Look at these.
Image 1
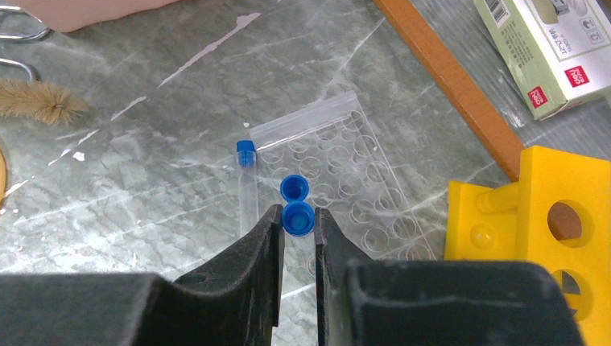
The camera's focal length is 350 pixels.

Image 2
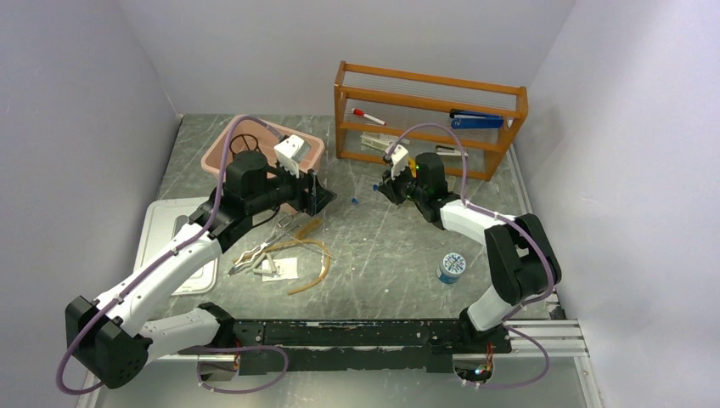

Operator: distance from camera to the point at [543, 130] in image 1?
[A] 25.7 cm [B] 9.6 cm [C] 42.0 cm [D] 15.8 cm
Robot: A
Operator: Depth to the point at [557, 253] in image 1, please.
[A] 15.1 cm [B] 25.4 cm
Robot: A
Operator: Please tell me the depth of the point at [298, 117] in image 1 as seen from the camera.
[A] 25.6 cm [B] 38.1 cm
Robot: A
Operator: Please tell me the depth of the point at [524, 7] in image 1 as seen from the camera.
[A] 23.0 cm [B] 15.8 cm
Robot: A
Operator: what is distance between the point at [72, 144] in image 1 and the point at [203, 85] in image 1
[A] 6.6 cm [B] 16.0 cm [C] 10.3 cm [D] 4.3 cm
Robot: C
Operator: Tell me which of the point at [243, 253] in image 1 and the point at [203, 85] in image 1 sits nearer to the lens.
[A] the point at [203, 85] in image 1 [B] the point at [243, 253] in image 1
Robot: B
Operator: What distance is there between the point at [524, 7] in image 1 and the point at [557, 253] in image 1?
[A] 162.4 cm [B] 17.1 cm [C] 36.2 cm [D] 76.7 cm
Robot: B
